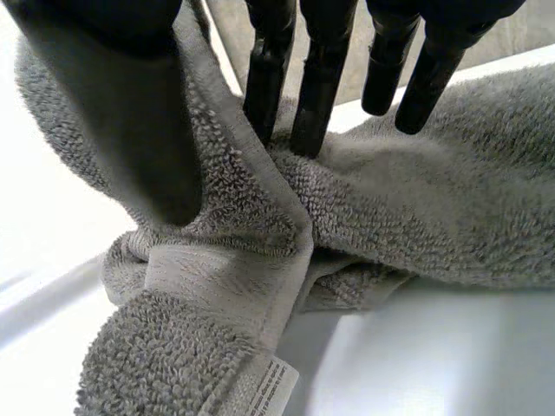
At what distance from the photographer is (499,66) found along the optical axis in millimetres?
518

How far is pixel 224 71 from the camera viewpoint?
0.84m

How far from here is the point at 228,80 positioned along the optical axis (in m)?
0.85

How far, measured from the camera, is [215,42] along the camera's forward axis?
2.718ft

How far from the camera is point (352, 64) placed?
2.282 feet

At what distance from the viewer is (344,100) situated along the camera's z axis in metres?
0.74

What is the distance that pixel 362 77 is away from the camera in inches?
27.43
